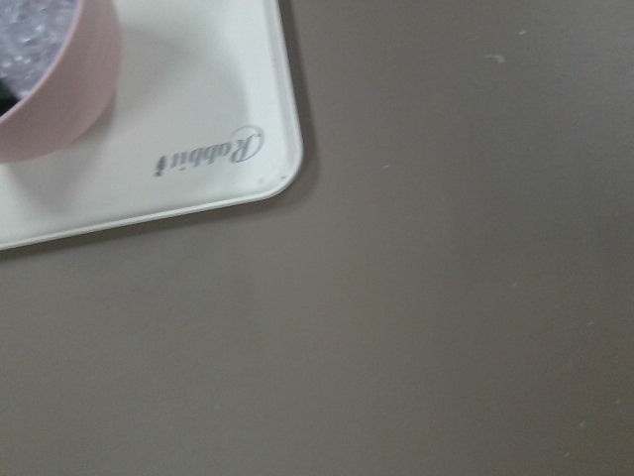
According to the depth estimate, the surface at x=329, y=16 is 12 in from the camera.
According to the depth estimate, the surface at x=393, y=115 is 11 in from the camera.
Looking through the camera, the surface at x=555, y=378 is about 10 in away.
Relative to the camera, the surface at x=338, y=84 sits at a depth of 12 in.
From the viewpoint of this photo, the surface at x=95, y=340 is 12 in away.
